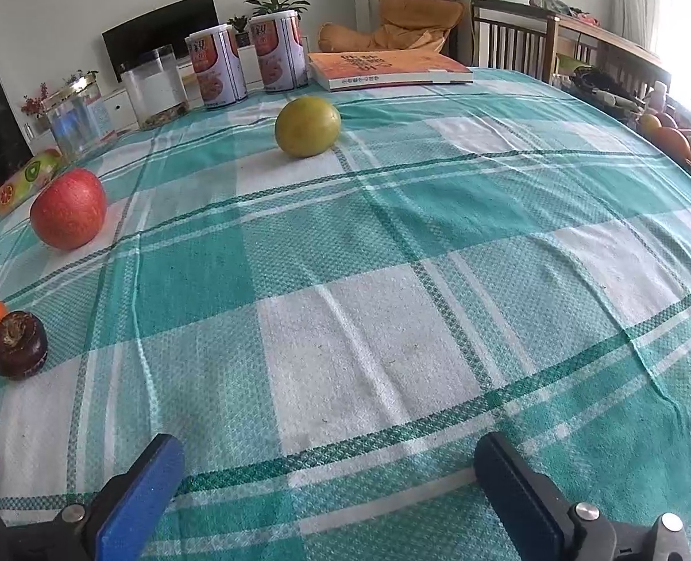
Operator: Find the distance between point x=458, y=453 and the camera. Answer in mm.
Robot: ~106 mm
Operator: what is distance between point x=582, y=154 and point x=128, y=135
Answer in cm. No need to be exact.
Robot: ~57 cm
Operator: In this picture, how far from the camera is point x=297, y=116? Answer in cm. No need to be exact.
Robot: ~24 cm
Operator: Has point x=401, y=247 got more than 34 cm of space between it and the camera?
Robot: no
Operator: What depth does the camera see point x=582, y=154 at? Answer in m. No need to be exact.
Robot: ~0.27 m
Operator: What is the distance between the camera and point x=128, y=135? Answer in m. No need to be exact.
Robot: ~0.43 m
